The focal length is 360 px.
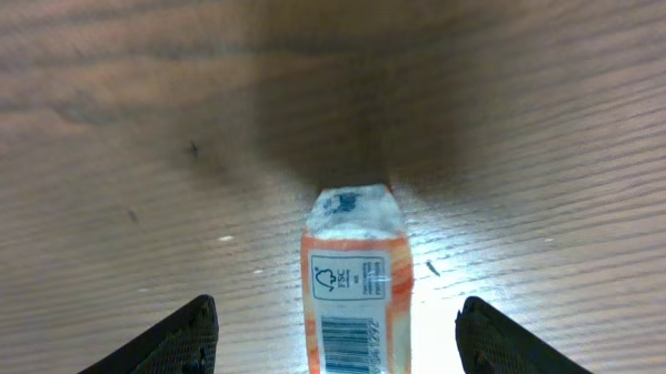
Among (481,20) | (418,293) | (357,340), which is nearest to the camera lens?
(357,340)

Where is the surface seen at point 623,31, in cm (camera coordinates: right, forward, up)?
(8.7, 10.7, 4.7)

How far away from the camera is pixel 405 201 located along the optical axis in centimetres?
12.7

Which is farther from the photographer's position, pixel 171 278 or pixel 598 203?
pixel 171 278

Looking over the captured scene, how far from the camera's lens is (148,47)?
0.409ft

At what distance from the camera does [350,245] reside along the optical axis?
0.080 metres

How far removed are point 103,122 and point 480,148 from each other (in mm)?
135

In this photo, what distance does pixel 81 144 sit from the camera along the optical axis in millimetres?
136

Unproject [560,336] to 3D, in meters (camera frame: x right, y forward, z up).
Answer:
(0.084, 0.131, -0.055)

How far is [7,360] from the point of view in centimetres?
16.3

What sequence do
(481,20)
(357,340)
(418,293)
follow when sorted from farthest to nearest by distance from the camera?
1. (418,293)
2. (481,20)
3. (357,340)

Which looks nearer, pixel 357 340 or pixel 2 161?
pixel 357 340

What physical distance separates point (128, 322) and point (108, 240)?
0.121 feet

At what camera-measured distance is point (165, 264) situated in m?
0.143

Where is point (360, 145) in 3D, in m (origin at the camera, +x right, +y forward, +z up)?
(0.010, 0.124, 0.014)

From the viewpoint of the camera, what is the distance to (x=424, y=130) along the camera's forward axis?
0.120 metres

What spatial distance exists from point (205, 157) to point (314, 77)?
0.160 feet

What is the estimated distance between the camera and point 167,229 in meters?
0.139

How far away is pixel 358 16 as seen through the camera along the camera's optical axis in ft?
0.378

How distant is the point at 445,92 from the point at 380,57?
0.94 inches

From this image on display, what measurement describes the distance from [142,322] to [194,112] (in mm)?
91

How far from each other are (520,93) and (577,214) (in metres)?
0.046
